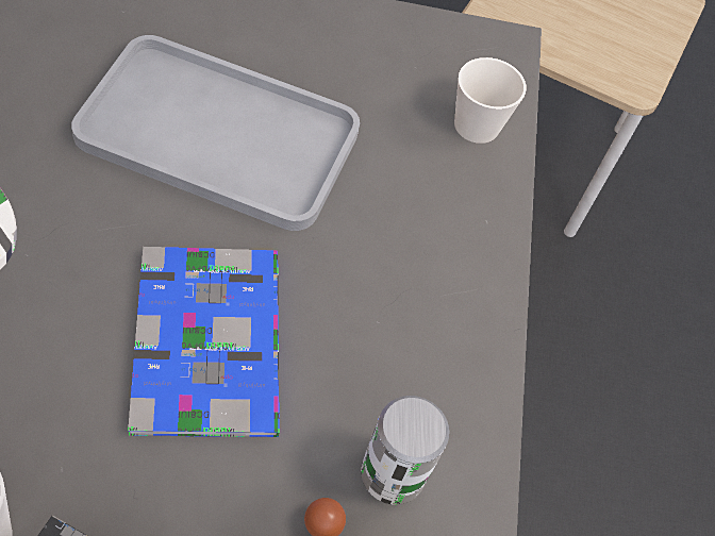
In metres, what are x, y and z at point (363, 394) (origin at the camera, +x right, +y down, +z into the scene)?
(0.006, 0.134, 1.022)

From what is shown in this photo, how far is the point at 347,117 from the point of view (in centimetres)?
121.4

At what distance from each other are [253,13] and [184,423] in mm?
611

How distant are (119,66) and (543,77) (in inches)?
63.70

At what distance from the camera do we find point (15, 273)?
1043 millimetres

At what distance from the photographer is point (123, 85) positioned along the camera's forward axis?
1203 millimetres

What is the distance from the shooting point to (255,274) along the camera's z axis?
1.068 m

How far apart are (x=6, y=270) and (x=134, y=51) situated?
1.150ft

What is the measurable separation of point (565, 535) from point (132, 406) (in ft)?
3.945

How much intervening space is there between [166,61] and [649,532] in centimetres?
134.4

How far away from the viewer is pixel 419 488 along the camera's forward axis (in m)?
0.937

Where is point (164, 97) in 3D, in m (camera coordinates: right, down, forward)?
(-0.243, -0.215, 1.202)

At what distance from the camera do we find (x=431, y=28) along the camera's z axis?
1.335 m

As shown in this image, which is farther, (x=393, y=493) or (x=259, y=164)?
(x=259, y=164)

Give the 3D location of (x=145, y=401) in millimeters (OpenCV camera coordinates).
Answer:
(-216, 136, 970)

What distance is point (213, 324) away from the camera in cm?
102.7

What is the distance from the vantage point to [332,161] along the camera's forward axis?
3.878ft

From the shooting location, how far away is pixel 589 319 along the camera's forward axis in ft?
7.186

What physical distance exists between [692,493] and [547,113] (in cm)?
102.8
